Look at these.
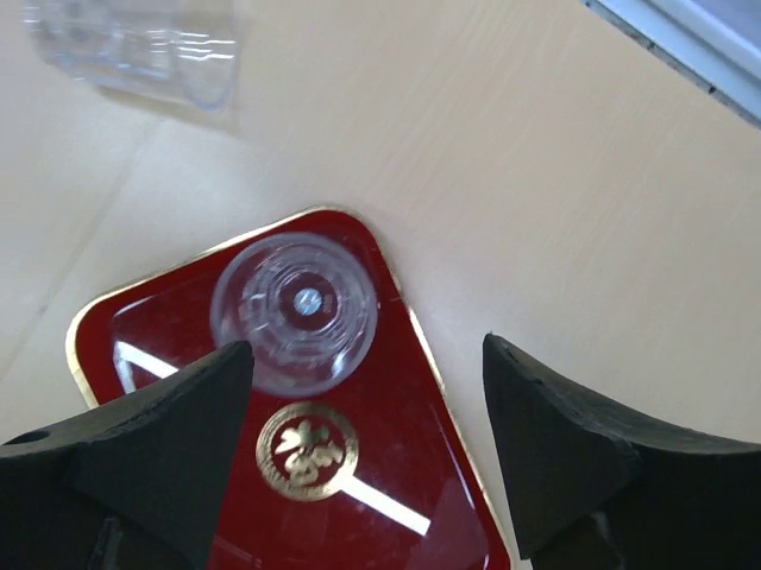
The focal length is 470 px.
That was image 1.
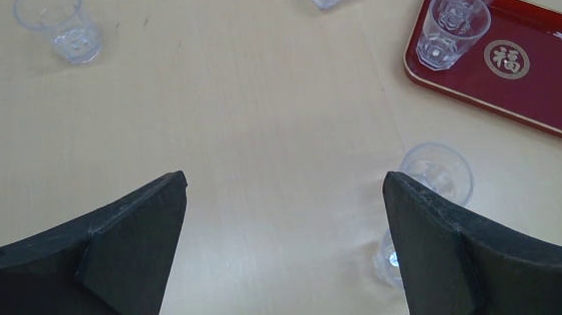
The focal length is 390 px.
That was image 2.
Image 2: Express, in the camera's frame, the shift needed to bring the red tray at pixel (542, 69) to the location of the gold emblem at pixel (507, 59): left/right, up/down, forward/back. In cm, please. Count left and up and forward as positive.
(4, 1, 0)
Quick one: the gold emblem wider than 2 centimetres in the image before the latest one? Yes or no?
Yes
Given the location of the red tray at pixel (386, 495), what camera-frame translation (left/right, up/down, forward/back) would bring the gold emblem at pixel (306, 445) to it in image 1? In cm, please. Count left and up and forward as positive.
(-4, -3, 1)
